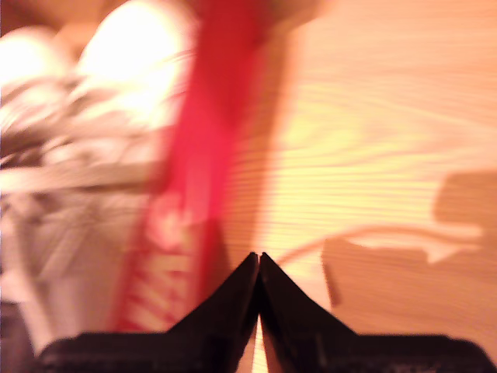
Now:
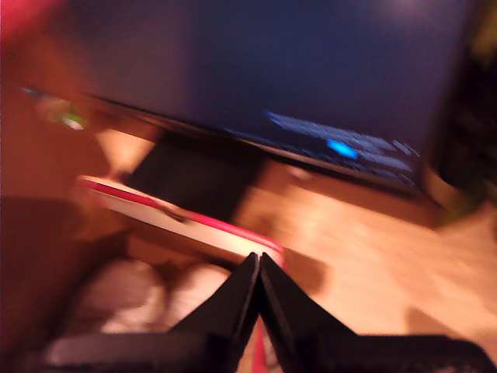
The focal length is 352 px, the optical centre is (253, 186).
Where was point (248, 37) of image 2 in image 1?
out of view
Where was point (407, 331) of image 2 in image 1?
[438, 41]
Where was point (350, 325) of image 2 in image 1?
[346, 58]
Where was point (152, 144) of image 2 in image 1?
out of view
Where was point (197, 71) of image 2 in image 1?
out of view
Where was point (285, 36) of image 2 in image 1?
out of view
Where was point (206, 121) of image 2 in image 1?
out of view
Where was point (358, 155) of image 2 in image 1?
out of view
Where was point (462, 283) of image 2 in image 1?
out of view
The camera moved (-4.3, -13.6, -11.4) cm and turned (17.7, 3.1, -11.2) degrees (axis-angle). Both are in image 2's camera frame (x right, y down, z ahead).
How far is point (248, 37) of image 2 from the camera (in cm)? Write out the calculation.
In image 1: out of view, so can't triangulate
Depth: about 25.9 cm
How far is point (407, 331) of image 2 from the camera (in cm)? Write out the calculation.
In image 1: (438, 41)
Lens distortion: small
Corrected for the turn = (438, 41) rotated by (-17.7, -3.1, 11.2) degrees = (417, 191)
Shift in y = 191 - 331 = -140 px
Pixels from centre = 191 - 186 = 5 px
Depth = (focal length * move down - pixels from centre * move ahead) / shift = (352 * (-13.6) - 5 * (-11.4)) / (-140) = (-4787.2 - (-57)) / (-140) = -4730.2 / (-140) = 33.8 cm
